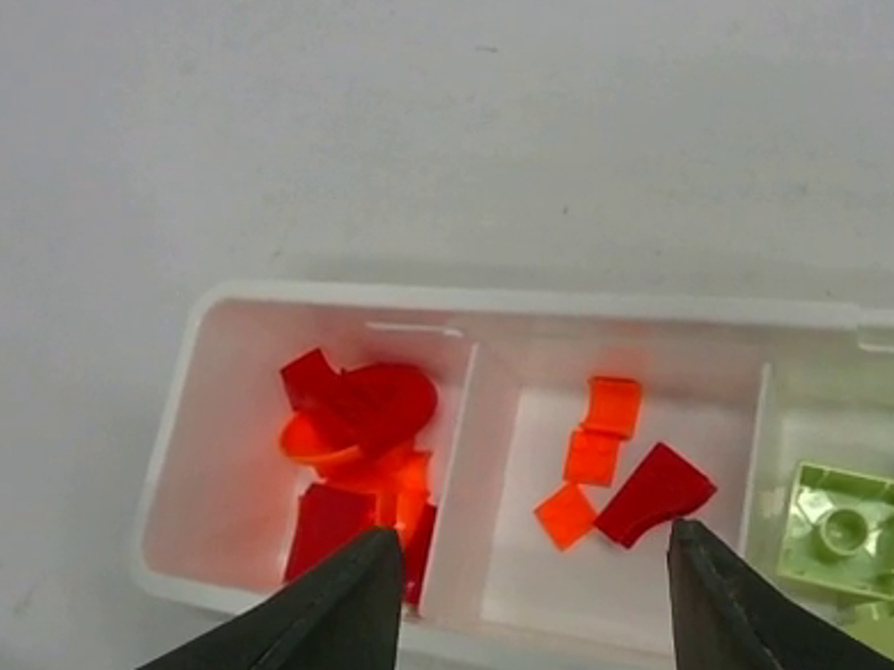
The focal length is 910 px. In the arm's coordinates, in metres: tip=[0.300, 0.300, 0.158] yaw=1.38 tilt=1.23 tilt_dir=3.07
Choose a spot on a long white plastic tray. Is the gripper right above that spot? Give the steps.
Long white plastic tray: at (757, 386)
Where the gripper would land: (701, 629)
Offset right in the picture ≈ 0.025 m
Offset up in the picture ≈ 0.065 m
Picture right, in the arm's axes = (cos(yaw), sin(yaw)) = (cos(1.38), sin(1.38)) = (0.190, 0.982)
Picture up, in the arm's axes = (-sin(yaw), cos(yaw)) = (-0.982, 0.190)
Move = offset right × picture right + offset up × picture up = 0.025 × (0.190, 0.982) + 0.065 × (-0.982, 0.190) = (-0.059, 0.037) m
Target = tip + move = (0.300, 0.300) + (-0.059, 0.037) = (0.241, 0.337) m
Length of the move = √((-0.059)² + 0.037²) = 0.070 m
Lined up (within 0.02 m)? 0.070 ≥ 0.02, so no
